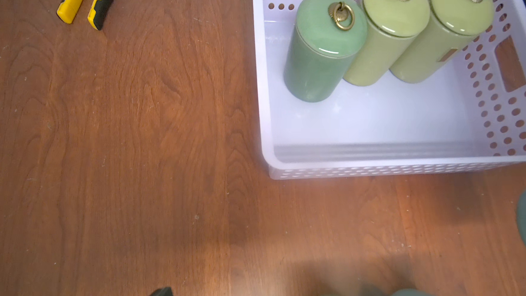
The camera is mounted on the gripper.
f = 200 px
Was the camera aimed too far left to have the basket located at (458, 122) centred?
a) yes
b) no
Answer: a)
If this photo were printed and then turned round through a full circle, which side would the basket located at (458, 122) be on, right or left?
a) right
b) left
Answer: a)
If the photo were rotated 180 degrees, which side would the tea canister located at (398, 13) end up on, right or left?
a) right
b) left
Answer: b)
